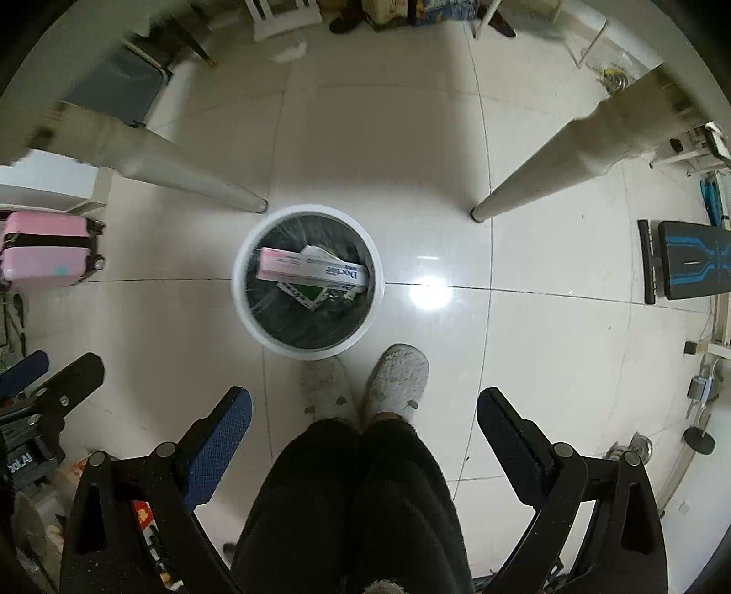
- Depth check: is the point at column 431, row 299 in front of the pink-and-white box seen at column 310, row 271 from the camera's point of view? (Y/N)
- N
- What depth would a depth sensor at the camera report for the point at column 580, row 257?
- 62.1 cm
- How far away does the point at column 387, row 71 sit from the point where this was shot?
- 58.8 cm
- Along the viewing direction, how far away is the point at column 520, row 278?
- 64.1 cm
- What's the depth of the point at column 386, row 198 in this frame?
- 63.8 cm
- camera to the point at column 459, row 482 distance pls
- 71.3 cm
- Estimate, in the real 3D scene, the distance from the pink-and-white box seen at column 310, row 271 to the point at column 431, row 299.
- 33.4 cm
